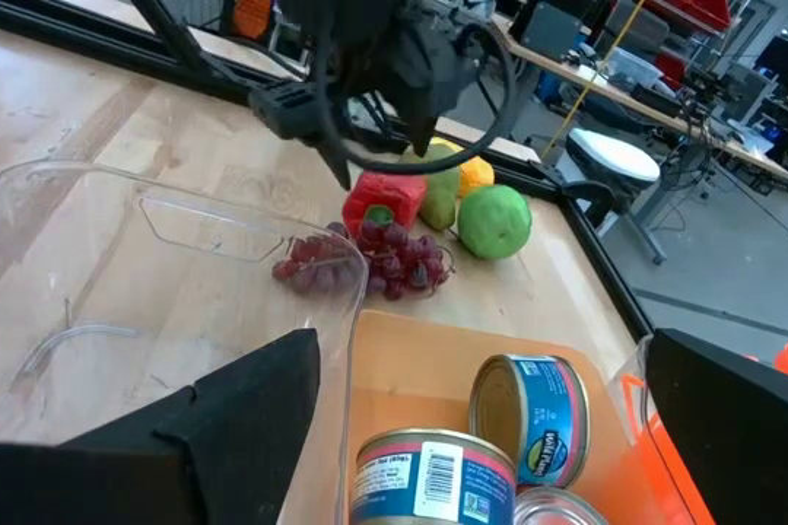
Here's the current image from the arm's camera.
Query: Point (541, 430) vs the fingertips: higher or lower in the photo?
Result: Lower
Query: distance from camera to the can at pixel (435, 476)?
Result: About 206 mm
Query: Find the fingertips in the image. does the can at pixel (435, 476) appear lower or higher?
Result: Lower
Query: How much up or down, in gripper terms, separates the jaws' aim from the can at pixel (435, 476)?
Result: 104 mm down
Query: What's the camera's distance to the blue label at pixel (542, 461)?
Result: About 266 mm
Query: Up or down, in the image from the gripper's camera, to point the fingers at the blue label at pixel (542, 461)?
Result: Down
